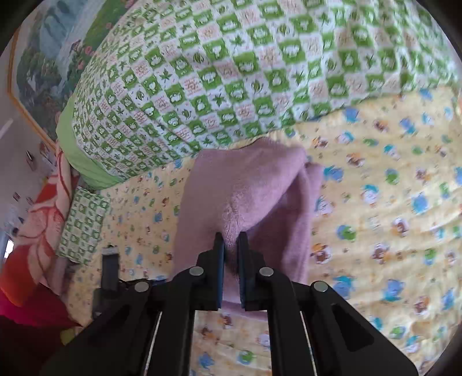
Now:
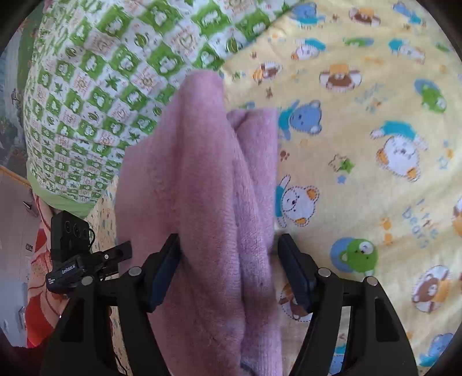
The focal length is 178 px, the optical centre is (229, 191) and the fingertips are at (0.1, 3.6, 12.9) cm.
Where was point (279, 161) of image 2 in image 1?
[320, 189]
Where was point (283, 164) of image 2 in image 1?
[322, 190]
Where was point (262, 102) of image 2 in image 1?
[316, 159]
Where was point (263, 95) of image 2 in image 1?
[317, 155]
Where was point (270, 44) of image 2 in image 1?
[326, 126]
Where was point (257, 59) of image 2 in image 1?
[317, 132]
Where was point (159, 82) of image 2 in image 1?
[253, 117]
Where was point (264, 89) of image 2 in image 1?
[318, 152]
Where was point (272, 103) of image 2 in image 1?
[321, 162]
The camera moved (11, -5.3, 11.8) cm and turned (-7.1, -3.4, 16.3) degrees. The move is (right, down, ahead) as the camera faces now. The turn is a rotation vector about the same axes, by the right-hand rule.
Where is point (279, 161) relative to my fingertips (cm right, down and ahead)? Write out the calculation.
In image 1: (320, 189)
Lens distortion: too large to triangulate
Depth by eye ~ 11.2 cm
Right of the camera ~ 3.3 cm
Down from the camera ~ -1.9 cm
From the fingertips = (right, down, depth) - fingertips = (3.3, -1.9, 11.2) - (0.1, 3.6, 12.9) = (3.2, -5.5, -1.7) cm
Between the fingers? no
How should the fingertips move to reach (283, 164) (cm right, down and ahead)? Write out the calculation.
In image 1: (322, 190)
Lens distortion: too large to triangulate
Depth by eye ~ 10.9 cm
Right of the camera = (x - centre x) * depth / focal length = (283 - 229) * 10.9 / 178 = 3.3 cm
Down from the camera = (y - centre y) * depth / focal length = (164 - 191) * 10.9 / 178 = -1.7 cm
From the fingertips = (right, down, depth) - fingertips = (3.3, -1.7, 10.9) - (0.1, 3.6, 12.9) = (3.2, -5.3, -2.0) cm
Between the fingers? no
